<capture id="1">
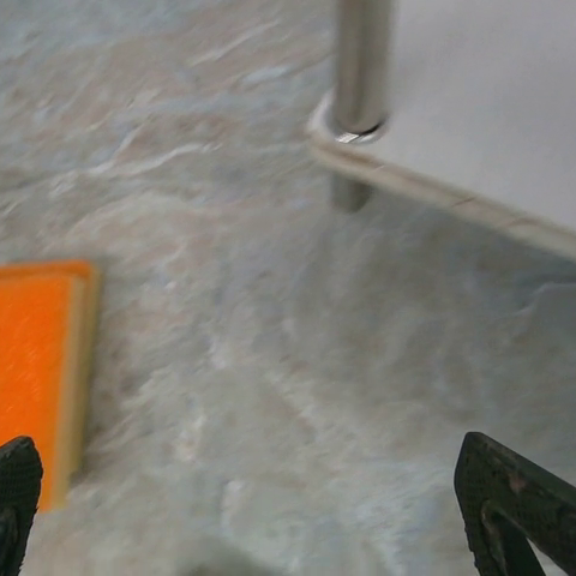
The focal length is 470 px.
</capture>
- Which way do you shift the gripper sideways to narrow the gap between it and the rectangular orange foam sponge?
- Left.
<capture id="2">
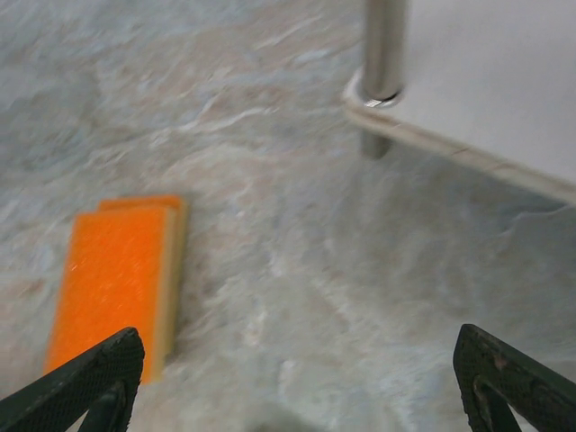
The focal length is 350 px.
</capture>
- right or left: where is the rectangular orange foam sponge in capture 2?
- Left.
